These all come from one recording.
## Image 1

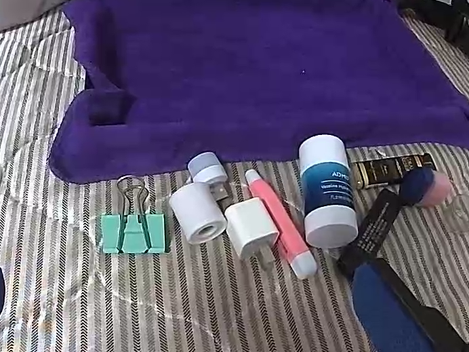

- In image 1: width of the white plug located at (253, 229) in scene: 29 mm
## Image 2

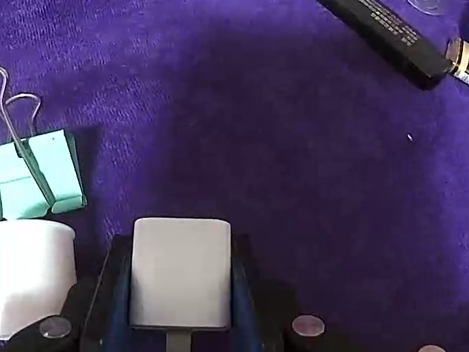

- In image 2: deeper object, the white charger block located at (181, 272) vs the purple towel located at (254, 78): The purple towel
